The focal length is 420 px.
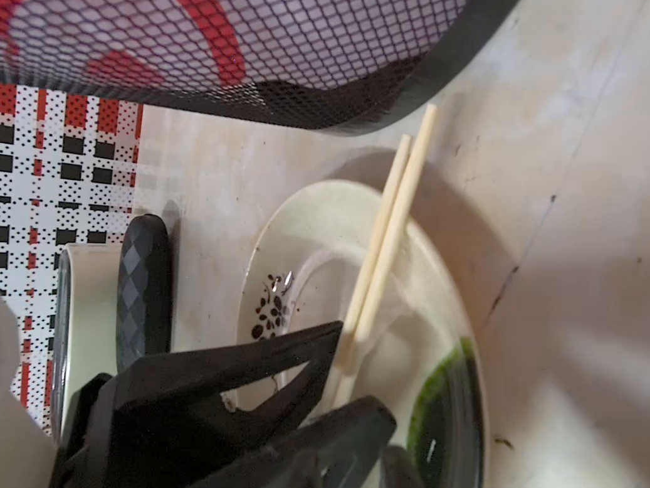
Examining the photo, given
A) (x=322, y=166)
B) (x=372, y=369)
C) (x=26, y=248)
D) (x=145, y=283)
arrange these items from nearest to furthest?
(x=372, y=369) < (x=322, y=166) < (x=145, y=283) < (x=26, y=248)

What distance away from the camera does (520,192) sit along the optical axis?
0.118 m

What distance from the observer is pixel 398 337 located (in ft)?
0.480

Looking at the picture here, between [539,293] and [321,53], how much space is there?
0.092m

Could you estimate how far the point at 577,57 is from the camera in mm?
107

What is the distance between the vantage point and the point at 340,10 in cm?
11.7

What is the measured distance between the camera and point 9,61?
112mm

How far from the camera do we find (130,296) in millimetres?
375

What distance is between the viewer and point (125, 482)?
0.417ft

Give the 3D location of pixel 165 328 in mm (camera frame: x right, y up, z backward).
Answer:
(-140, -70, -380)

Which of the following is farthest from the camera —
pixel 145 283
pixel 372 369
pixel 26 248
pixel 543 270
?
pixel 26 248

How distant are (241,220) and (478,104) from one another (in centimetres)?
17.4

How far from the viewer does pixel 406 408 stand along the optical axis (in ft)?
0.470

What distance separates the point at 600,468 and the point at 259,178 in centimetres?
20.6

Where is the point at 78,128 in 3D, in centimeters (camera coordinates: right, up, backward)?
(-30.2, 13.2, -53.1)

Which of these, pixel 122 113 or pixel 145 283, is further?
pixel 122 113

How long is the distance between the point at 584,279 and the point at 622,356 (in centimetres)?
1.9

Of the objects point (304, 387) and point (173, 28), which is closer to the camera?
point (173, 28)

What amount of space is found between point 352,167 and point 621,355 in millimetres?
116

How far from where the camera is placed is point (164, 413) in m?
0.149

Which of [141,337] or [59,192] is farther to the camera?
[59,192]

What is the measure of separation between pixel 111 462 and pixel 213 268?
184 mm

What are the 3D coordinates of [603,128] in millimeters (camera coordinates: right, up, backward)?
(69, 27, -101)
